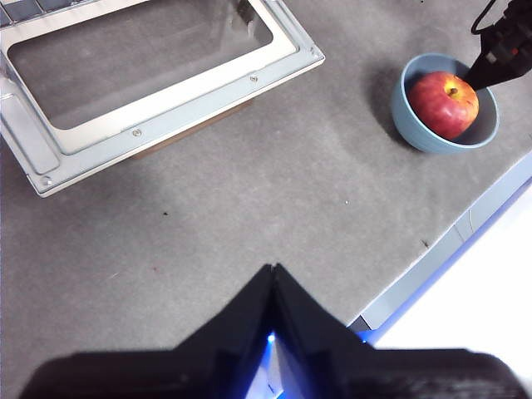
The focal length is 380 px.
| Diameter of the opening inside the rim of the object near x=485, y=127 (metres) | 0.11 |
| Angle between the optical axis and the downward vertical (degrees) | 23 |
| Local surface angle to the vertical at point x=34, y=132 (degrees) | 88 |
